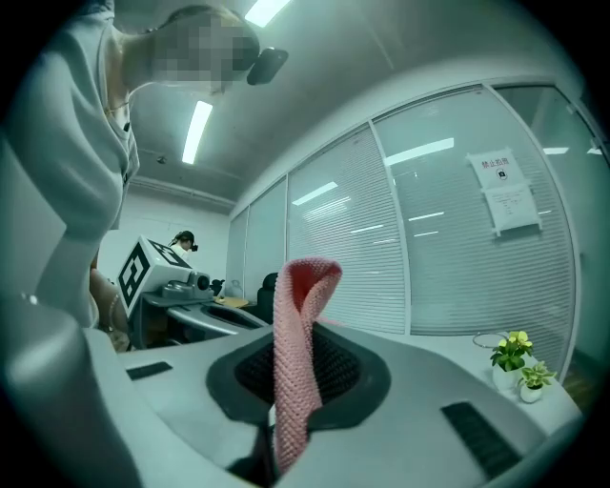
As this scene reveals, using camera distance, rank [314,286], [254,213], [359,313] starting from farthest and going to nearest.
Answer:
[254,213]
[359,313]
[314,286]

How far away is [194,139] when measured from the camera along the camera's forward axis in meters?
1.337

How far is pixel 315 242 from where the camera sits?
121.1 cm

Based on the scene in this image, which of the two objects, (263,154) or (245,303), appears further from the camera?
(263,154)

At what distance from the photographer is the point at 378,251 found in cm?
83.6

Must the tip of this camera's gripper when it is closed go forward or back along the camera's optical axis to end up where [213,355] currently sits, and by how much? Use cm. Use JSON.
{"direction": "back", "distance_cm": 6.0}

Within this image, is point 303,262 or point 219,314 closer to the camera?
point 303,262

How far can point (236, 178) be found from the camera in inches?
106.31

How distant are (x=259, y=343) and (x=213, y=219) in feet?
11.398

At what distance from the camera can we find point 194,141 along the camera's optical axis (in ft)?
4.484

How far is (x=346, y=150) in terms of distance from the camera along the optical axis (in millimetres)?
1081

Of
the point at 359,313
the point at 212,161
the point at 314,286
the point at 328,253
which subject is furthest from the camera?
the point at 212,161

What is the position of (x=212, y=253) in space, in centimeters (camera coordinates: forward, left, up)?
(269.4, 191.5, -10.9)

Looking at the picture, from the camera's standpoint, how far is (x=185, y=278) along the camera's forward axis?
0.145 metres

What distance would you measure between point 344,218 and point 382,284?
1.740ft

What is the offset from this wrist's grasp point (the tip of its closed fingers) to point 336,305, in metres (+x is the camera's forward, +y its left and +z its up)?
(0.874, -0.242, -0.362)

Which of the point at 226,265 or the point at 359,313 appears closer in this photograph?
the point at 359,313

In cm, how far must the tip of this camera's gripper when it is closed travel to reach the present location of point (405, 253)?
83.9

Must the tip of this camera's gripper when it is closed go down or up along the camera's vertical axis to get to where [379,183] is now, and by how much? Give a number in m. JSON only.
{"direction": "up", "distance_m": 0.492}

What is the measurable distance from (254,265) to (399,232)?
175.1cm

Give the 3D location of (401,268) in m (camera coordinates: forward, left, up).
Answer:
(0.727, -0.558, -0.117)

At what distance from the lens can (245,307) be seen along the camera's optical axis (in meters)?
1.256

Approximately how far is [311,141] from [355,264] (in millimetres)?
1414

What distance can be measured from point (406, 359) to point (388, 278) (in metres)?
0.871

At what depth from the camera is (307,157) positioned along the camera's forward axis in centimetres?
138.1

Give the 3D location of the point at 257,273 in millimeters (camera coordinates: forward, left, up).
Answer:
(1832, 612, -334)

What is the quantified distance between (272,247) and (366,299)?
117.5cm
